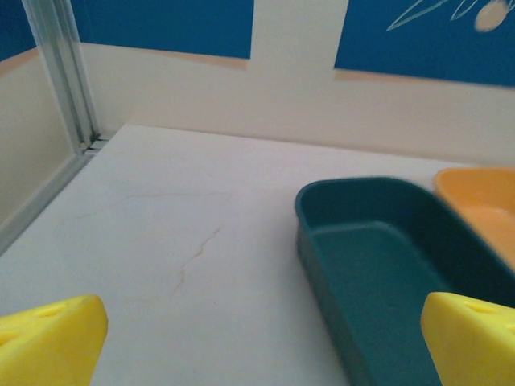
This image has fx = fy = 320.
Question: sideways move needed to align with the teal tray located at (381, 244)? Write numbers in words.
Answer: right by fourteen centimetres

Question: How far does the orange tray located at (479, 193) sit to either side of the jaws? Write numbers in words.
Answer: right by twenty-nine centimetres

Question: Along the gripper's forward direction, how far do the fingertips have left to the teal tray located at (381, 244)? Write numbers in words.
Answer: twenty-three centimetres

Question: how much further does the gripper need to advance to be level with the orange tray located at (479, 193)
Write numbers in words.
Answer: thirty-one centimetres

